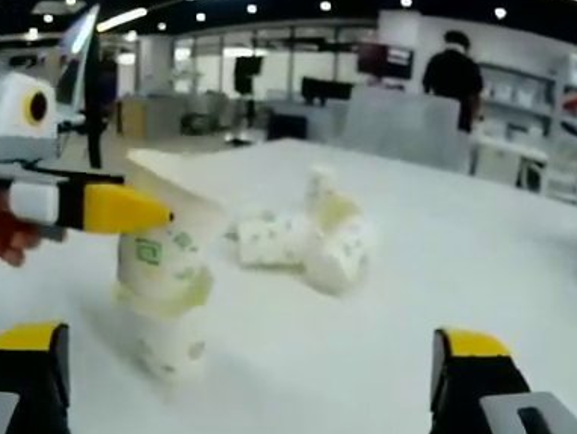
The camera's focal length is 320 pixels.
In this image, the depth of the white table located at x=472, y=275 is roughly 40.2 cm.
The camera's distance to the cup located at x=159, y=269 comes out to 18.0 cm.
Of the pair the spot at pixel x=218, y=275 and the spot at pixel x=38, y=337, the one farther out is the spot at pixel x=218, y=275.
